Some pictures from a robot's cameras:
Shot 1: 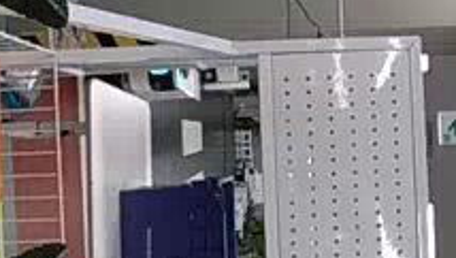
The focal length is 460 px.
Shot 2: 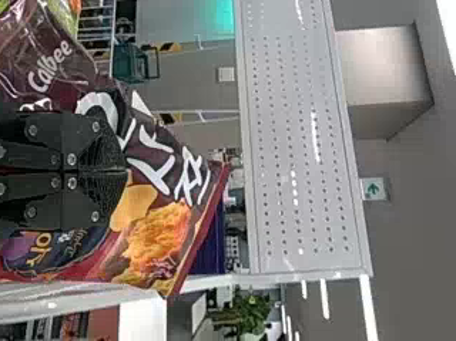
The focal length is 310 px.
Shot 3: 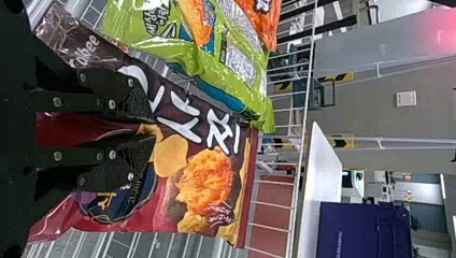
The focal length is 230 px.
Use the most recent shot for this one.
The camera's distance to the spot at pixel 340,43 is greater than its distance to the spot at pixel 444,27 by 0.48 m.
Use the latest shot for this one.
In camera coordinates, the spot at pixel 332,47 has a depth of 2.32 m.
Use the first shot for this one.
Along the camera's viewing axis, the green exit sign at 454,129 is 3.07 m out.
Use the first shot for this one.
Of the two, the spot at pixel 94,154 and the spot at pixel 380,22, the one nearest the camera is the spot at pixel 94,154.
